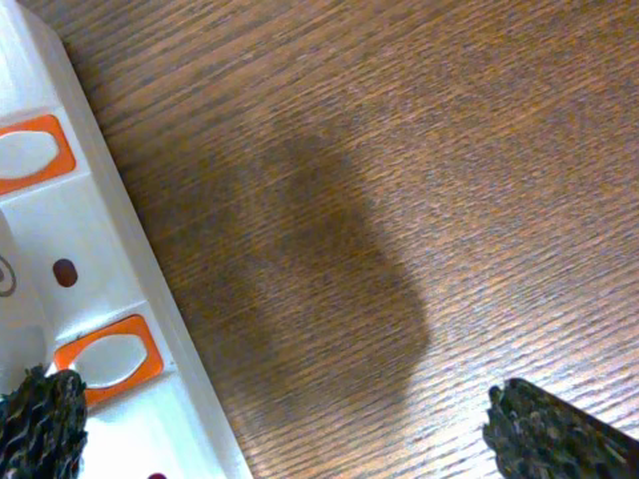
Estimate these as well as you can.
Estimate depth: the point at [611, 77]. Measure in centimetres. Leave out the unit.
12.3

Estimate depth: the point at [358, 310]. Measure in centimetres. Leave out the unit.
12.3

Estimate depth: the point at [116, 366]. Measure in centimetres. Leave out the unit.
9.9

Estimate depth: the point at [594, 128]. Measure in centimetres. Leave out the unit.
12.3

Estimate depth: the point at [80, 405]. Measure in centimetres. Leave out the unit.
9.1

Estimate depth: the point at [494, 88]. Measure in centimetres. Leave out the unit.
12.4

